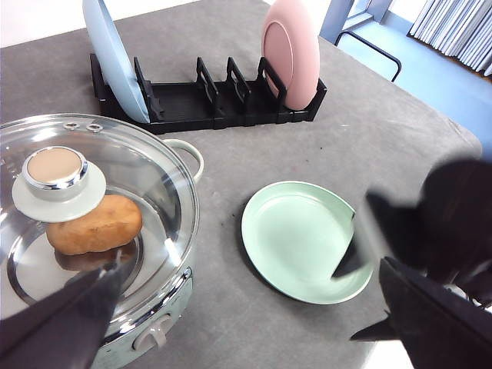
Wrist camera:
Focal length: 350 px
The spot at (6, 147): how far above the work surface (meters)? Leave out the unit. 0.136
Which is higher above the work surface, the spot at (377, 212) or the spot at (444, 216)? spot at (444, 216)
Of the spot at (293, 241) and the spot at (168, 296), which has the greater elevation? spot at (168, 296)
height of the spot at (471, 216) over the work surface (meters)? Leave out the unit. 0.284
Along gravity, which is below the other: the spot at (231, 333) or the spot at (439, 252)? spot at (231, 333)
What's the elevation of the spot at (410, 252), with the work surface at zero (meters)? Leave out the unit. 0.237
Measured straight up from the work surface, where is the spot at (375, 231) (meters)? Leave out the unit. 0.229
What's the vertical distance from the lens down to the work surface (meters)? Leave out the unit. 0.429
